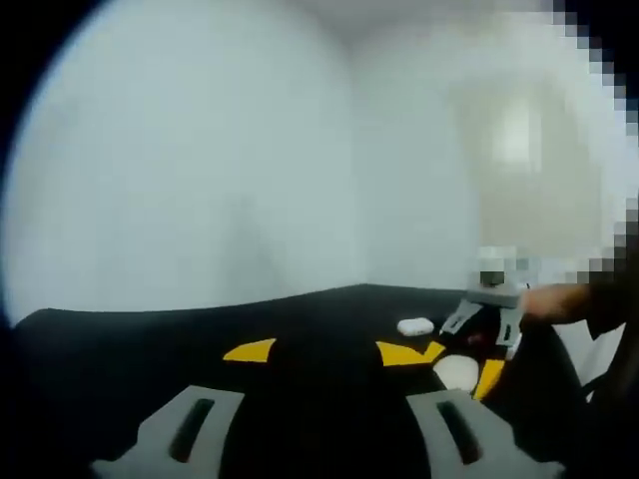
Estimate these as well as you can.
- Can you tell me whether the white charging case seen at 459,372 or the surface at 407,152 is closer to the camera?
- the white charging case seen at 459,372
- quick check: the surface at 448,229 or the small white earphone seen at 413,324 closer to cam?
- the small white earphone seen at 413,324
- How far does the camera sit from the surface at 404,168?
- roughly 752 mm
